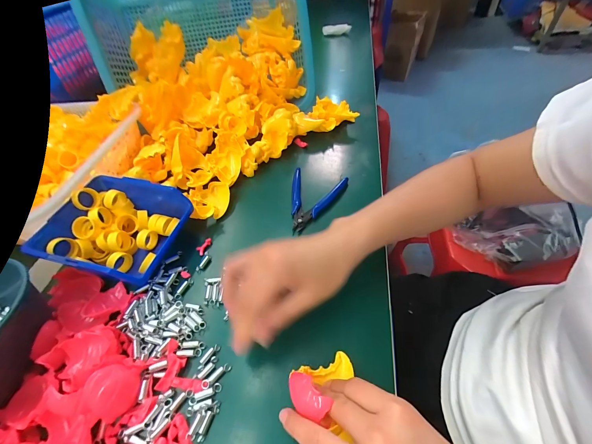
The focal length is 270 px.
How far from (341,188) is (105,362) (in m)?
0.329

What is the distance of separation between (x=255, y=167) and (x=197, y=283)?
192 mm

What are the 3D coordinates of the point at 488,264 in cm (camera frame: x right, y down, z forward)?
(43.5, 9.7, 60.7)

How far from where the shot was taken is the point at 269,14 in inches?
18.83

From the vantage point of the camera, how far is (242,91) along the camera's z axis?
0.465 meters

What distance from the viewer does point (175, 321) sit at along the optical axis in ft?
0.911

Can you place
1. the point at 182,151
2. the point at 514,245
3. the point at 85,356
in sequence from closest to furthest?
the point at 85,356
the point at 182,151
the point at 514,245

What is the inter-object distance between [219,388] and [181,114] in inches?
16.56

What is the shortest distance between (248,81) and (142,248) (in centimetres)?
33.8

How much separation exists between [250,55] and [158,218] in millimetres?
348

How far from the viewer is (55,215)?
30.3 centimetres

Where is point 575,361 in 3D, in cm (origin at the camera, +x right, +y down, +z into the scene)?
(21.8, 10.9, 20.9)

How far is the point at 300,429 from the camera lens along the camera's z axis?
0.190m

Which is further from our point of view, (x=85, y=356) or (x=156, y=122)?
(x=156, y=122)

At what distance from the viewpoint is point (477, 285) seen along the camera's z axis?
0.398 metres

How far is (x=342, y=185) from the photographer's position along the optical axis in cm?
39.2

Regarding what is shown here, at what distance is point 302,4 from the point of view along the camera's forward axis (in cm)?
44.1

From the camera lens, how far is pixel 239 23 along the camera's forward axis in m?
0.505

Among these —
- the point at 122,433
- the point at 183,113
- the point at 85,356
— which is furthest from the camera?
the point at 183,113

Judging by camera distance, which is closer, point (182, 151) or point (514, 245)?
point (182, 151)

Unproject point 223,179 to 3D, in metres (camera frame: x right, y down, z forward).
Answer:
(-0.105, -0.062, 0.392)

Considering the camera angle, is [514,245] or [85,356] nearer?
[85,356]

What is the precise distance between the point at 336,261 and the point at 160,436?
20.3 cm
